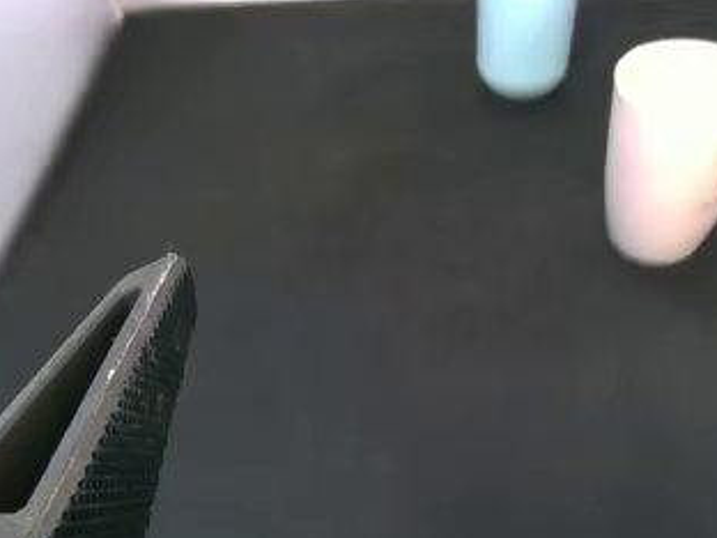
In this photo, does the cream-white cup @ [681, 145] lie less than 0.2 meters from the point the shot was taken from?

no

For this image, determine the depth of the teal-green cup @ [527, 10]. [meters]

It's about 0.499 meters away.

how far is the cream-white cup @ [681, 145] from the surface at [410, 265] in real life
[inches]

Straight line: 6.4 inches.

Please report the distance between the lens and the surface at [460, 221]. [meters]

0.462 meters from the camera.

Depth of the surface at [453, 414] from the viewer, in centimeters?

The surface at [453, 414] sits about 35.7 centimeters away.

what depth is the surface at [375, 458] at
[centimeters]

34.3 centimeters from the camera.

